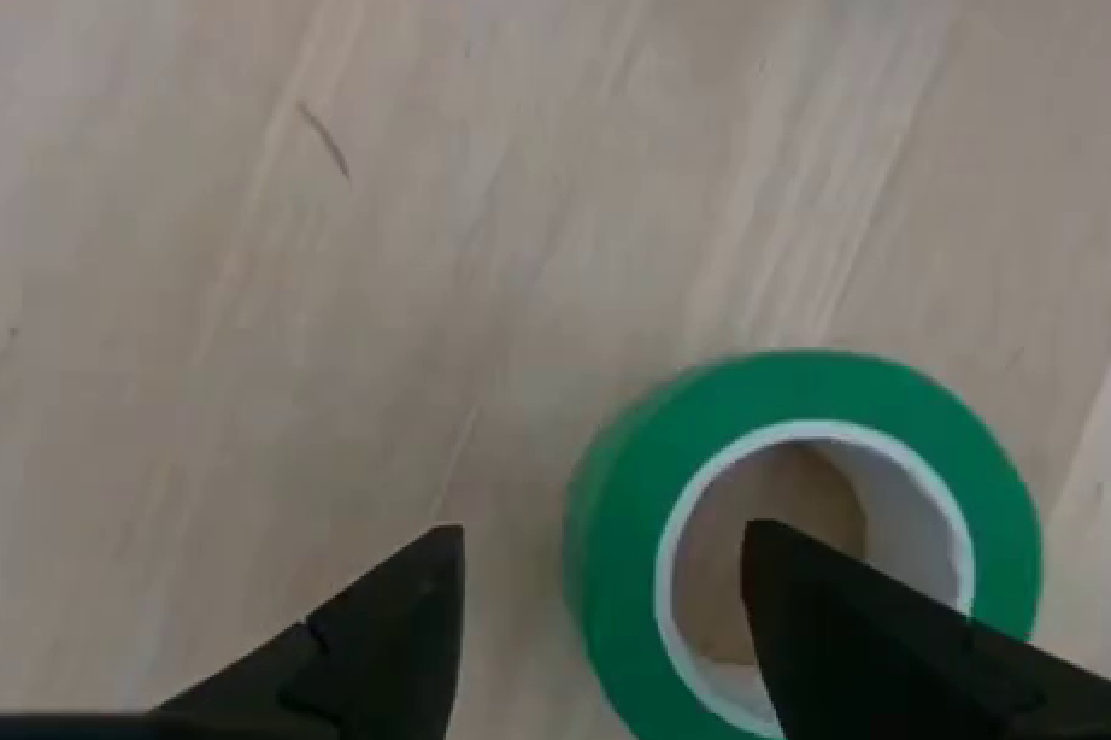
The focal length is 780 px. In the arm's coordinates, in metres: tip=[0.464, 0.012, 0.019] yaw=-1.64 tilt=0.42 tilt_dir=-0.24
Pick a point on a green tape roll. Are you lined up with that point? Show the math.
Green tape roll: pixel (953, 538)
Where the gripper would land: (599, 549)
Error right in the picture ~ 0.048 m
Error up in the picture ~ 0.002 m
Picture right, in the arm's axes = (cos(yaw), sin(yaw)) = (cos(-1.64), sin(-1.64)) = (-0.069, -0.998)
Picture up, in the arm's axes = (-sin(yaw), cos(yaw)) = (0.998, -0.069)
Move = error right * picture right + error up * picture up = 0.048 * (-0.069, -0.998) + 0.002 * (0.998, -0.069) = (-0.001, -0.048) m
Target = tip + move = (0.464, 0.012) + (-0.001, -0.048) = (0.463, -0.036) m
Length of the move = sqrt((-0.001)**2 + (-0.048)**2) = 0.048 m
Lined up (within 0.02 m)? 0.048 >= 0.02, so no
